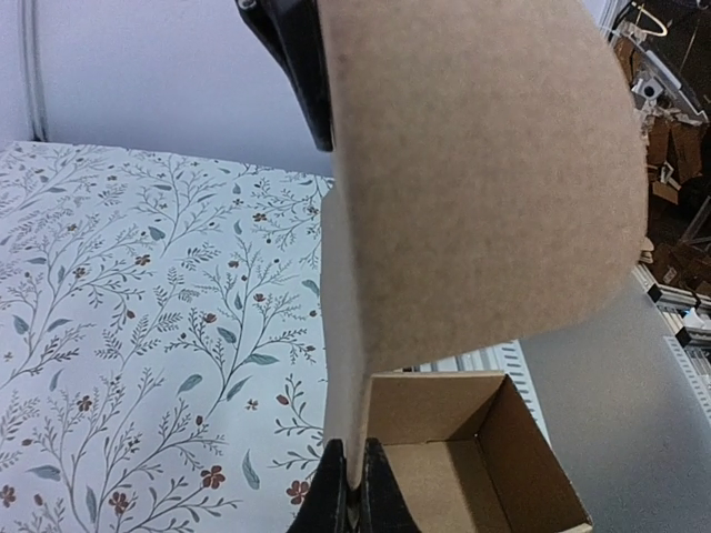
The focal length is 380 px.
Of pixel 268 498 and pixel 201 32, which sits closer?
pixel 268 498

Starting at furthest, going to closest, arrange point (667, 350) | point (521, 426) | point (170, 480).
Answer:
point (667, 350) > point (170, 480) > point (521, 426)

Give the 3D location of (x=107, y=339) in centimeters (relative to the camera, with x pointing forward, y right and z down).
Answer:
(29.0, -22.3, 7.2)

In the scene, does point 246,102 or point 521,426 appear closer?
point 521,426

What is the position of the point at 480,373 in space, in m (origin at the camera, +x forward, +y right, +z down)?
(0.197, 0.072, 0.063)

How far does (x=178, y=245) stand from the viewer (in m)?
0.407

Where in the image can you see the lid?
(478, 200)

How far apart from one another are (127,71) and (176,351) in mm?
531

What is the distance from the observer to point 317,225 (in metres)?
0.494

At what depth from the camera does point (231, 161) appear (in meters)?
0.585

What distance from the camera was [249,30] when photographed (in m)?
0.509

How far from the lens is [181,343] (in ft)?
1.021

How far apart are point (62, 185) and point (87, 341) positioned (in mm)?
311

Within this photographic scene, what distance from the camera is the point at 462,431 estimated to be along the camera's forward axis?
0.214 metres

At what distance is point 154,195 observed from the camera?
472 millimetres

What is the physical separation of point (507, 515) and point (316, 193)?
1.576 feet

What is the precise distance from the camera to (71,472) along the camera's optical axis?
0.194m

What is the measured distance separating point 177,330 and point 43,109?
0.642 metres
